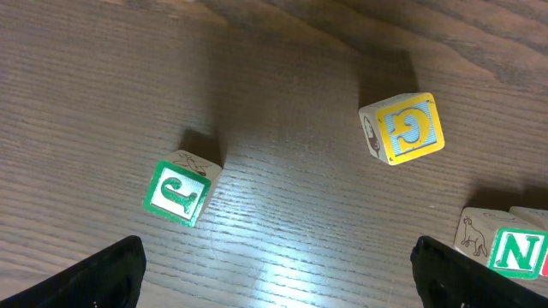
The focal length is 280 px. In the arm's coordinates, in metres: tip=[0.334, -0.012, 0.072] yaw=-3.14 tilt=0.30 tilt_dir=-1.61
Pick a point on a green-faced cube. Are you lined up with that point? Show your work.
Green-faced cube: at (185, 178)
Spot straight below the gripper: (272, 188)
Error right in the image ≈ -0.045 m
Error up in the image ≈ 0.013 m
Image right, in the arm's axes = (cos(yaw), sin(yaw)) = (cos(-3.14), sin(-3.14)) = (-1.000, -0.002)
Image up, in the arm's axes = (-sin(yaw), cos(yaw)) = (0.002, -1.000)
Move = error right × image right + error up × image up = -0.045 × (-1.000, -0.002) + 0.013 × (0.002, -1.000) = (0.045, -0.013) m
Target = tip + move = (0.334, -0.012) + (0.045, -0.013) = (0.379, -0.025) m
Distance to move = √(0.045² + (-0.013)²) = 0.047 m
Lined up (within 0.02 m)? 0.047 ≥ 0.02, so no
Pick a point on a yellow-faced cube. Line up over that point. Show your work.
Yellow-faced cube: at (400, 119)
Spot straight below the gripper: (272, 188)
Error right in the image ≈ 0.063 m
Error up in the image ≈ 0.046 m
Image right, in the arm's axes = (cos(yaw), sin(yaw)) = (cos(-3.14), sin(-3.14)) = (-1.000, -0.002)
Image up, in the arm's axes = (-sin(yaw), cos(yaw)) = (0.002, -1.000)
Move = error right × image right + error up × image up = 0.063 × (-1.000, -0.002) + 0.046 × (0.002, -1.000) = (-0.063, -0.046) m
Target = tip + move = (0.334, -0.012) + (-0.063, -0.046) = (0.271, -0.058) m
Distance to move = √((-0.063)² + (-0.046)²) = 0.078 m
Lined up before the move (within 0.02 m)? 0.078 ≥ 0.02, so no
